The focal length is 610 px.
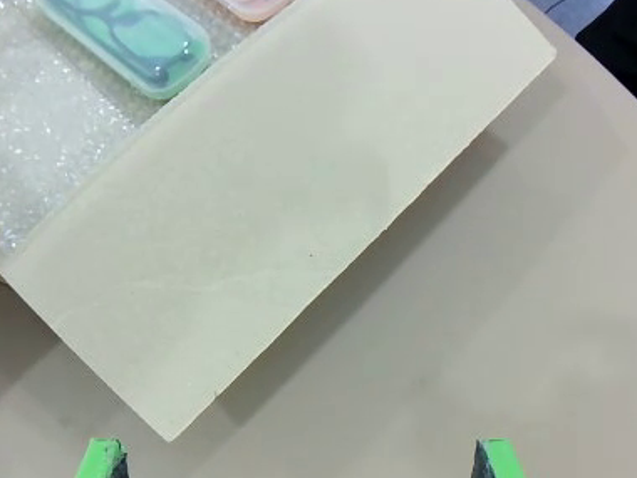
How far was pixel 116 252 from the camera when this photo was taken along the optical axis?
11.78 inches

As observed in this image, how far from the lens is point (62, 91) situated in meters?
0.417

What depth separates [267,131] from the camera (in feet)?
1.056

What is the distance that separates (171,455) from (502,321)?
0.756ft

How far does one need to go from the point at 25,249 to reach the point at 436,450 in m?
0.270

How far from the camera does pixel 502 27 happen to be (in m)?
0.363

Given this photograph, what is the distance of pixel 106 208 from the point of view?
0.300 meters

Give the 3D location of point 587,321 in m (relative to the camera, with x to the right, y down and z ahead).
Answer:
(0.186, 0.053, 0.388)

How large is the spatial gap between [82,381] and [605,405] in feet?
1.153

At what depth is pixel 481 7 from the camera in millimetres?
361

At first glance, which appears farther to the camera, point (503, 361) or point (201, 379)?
point (503, 361)

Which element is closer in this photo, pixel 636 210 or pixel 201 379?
pixel 201 379

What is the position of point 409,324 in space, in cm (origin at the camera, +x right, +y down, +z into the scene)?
(5.9, 5.4, 38.2)

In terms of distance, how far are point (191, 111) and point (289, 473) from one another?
221 millimetres

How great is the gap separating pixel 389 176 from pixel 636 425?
0.246 metres

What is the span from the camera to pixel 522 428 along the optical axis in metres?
0.367

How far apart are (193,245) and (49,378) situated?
151 mm

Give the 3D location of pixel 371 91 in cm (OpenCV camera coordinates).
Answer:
(3.0, -8.4, 33.7)

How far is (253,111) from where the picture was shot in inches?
12.66

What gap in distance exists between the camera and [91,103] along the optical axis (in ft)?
1.361
